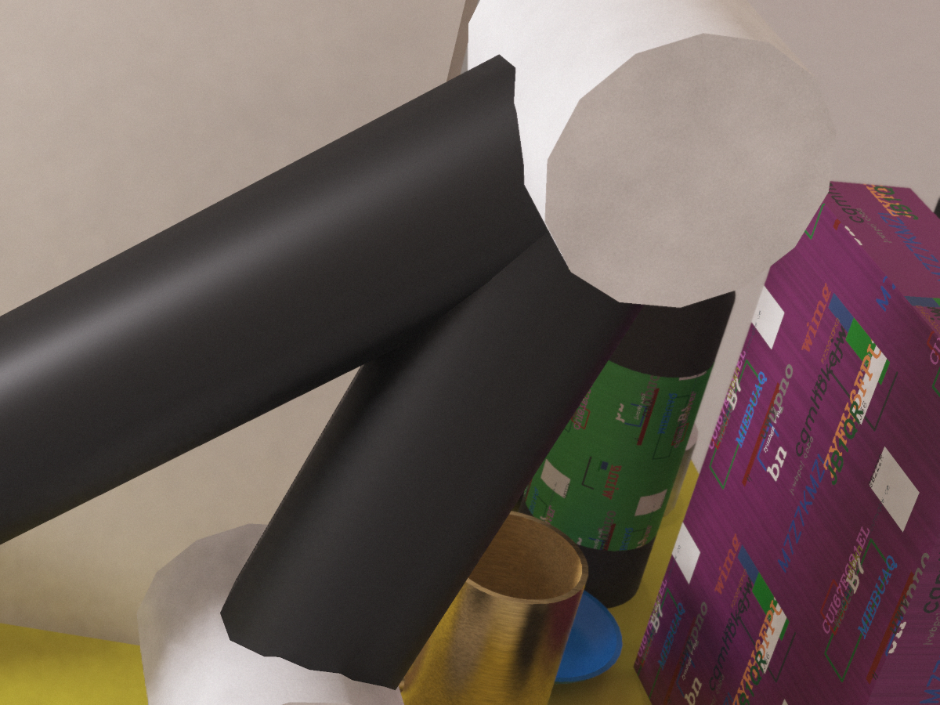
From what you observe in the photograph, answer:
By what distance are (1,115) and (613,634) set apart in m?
0.419

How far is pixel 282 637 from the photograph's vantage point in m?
0.720

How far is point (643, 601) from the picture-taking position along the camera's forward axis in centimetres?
107.3

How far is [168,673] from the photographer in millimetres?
745

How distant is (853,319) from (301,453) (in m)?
0.256

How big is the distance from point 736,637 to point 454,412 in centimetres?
29.5

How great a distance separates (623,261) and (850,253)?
232 millimetres

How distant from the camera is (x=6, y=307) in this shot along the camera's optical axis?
0.853 m

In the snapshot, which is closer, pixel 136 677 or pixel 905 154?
pixel 136 677

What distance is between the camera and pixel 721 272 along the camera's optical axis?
645 millimetres

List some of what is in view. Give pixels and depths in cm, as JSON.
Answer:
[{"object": "mug", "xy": [503, 630], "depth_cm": 87.0}]

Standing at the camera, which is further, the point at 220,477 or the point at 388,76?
the point at 220,477

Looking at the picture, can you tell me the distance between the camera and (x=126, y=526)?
0.914 metres

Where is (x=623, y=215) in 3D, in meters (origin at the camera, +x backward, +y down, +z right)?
(-0.624, -0.044, 0.049)

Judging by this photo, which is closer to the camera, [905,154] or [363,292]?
[363,292]

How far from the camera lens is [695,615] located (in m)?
0.957

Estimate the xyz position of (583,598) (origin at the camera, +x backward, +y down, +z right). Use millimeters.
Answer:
(-1039, 131, 60)

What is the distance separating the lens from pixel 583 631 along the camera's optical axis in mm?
1029
